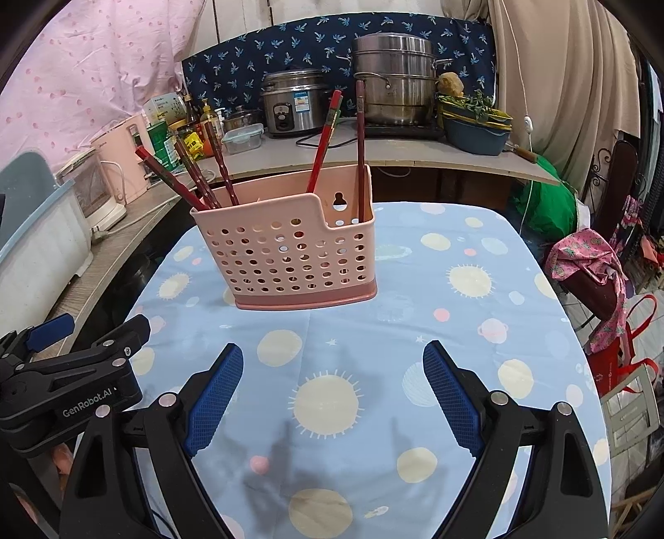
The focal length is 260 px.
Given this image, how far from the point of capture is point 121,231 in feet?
1.39

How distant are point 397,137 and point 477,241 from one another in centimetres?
53.4

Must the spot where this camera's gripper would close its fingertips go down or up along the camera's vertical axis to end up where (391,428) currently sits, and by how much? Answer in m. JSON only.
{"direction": "down", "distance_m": 0.098}

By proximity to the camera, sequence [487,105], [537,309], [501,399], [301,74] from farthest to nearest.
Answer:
[301,74]
[487,105]
[537,309]
[501,399]

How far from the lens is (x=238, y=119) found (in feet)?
2.90

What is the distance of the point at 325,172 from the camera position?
0.852 ft

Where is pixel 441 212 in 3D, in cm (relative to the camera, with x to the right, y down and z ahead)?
(19.9, -12.2, 43.7)

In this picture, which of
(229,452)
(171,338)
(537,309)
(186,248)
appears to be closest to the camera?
(229,452)

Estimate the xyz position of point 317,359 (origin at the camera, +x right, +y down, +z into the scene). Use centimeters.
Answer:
(-1.7, 8.5, 26.1)

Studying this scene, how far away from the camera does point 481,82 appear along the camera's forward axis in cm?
69.0

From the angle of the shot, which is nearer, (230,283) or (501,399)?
(501,399)

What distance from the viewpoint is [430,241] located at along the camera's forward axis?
0.38 meters

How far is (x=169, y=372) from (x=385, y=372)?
258 millimetres

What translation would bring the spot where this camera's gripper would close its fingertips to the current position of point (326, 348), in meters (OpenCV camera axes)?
(-0.009, 0.038, 0.140)

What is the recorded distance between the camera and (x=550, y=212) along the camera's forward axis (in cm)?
65.3

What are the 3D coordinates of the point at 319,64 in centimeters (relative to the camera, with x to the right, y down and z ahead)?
(-6.0, -92.0, 81.8)

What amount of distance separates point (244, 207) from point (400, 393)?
226 mm

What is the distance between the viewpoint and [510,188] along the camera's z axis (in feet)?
2.37

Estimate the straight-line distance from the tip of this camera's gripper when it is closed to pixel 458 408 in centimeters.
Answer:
7.0

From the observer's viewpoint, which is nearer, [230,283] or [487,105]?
[230,283]

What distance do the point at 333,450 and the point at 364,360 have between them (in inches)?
3.87

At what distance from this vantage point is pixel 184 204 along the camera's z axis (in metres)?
0.65

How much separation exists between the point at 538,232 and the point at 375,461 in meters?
0.98

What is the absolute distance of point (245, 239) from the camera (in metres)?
0.25

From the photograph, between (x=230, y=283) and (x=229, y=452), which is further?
(x=230, y=283)

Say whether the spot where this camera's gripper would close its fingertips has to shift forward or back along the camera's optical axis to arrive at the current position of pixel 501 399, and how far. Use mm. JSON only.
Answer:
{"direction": "back", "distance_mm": 62}

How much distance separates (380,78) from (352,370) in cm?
77.7
